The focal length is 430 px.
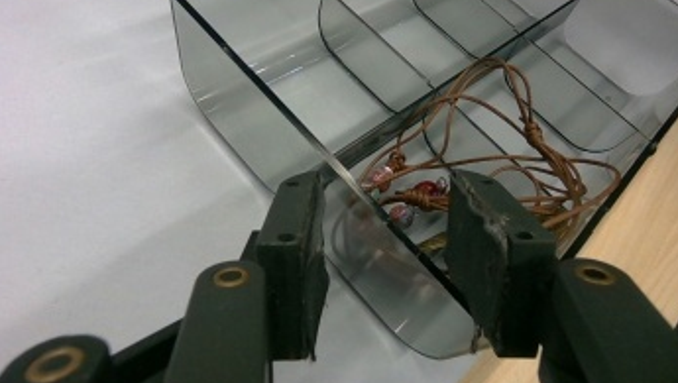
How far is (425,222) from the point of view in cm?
14.4

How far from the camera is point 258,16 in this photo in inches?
5.73

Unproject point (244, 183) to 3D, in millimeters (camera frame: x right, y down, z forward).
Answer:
(-31, -3, 143)

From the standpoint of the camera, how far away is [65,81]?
146 millimetres

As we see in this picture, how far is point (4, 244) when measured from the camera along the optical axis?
11.9cm

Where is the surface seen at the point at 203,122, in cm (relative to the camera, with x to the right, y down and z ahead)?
(-4.7, -2.4, 15.0)

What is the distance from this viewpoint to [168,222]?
131 mm

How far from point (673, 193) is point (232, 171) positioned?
0.708 ft

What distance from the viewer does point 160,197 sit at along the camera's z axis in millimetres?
134

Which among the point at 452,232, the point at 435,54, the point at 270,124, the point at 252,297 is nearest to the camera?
the point at 252,297

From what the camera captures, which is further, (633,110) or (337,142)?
(633,110)

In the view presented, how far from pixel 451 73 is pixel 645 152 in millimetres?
88

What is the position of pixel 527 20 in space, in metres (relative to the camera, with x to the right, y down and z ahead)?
(0.101, -0.091, 0.221)

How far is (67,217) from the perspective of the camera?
0.411 feet

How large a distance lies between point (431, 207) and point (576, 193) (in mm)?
38

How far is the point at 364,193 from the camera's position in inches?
3.79

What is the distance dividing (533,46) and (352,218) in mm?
123

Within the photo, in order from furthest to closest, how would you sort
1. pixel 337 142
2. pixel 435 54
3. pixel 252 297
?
pixel 435 54
pixel 337 142
pixel 252 297

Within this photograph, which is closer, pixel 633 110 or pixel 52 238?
pixel 52 238

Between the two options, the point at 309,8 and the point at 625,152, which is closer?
the point at 625,152

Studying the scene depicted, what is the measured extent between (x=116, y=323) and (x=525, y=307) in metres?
0.102

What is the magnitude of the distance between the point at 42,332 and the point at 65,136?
60 millimetres

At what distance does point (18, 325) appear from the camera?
0.363 ft
